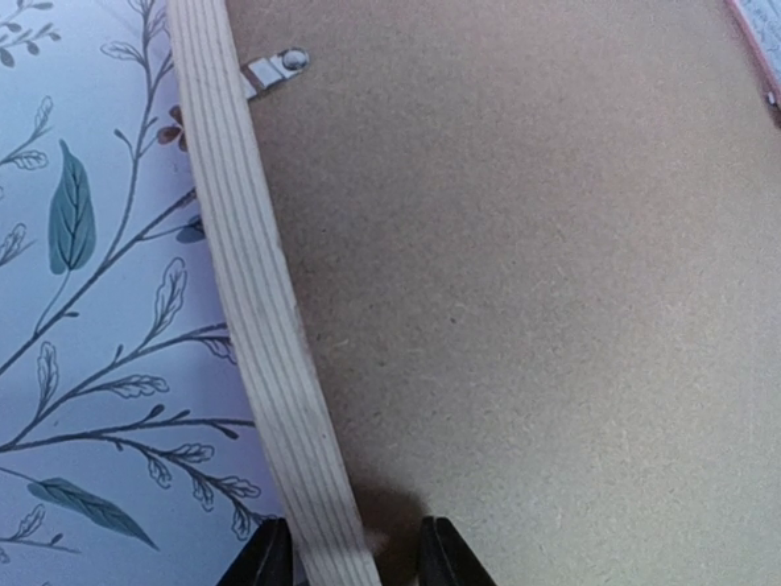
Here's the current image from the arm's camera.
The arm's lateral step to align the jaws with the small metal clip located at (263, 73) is 2.4 cm to the left.
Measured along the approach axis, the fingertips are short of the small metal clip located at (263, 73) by 5.6 cm.
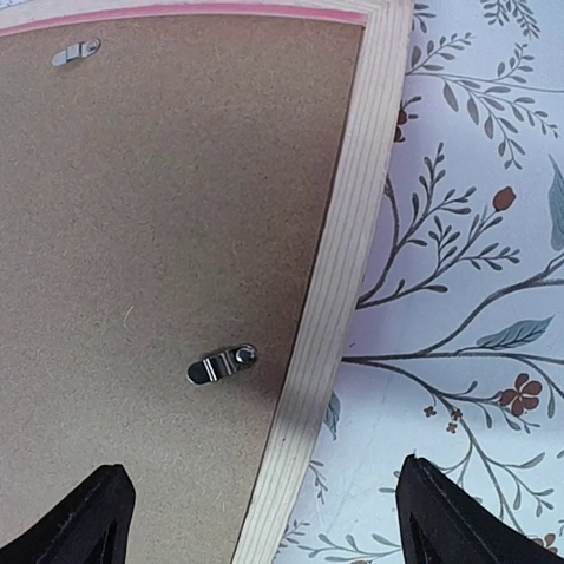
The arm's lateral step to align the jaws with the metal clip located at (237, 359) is 0.7 cm to the left.
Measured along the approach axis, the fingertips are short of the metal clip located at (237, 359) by 4.3 cm.
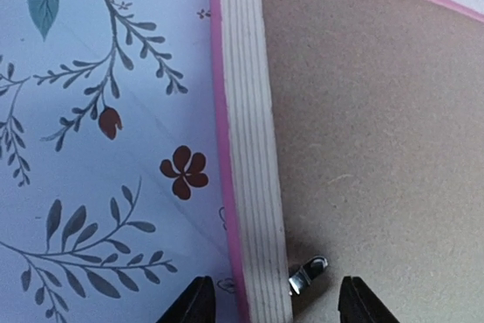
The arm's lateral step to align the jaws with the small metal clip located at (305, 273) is 1.0 cm to the right.
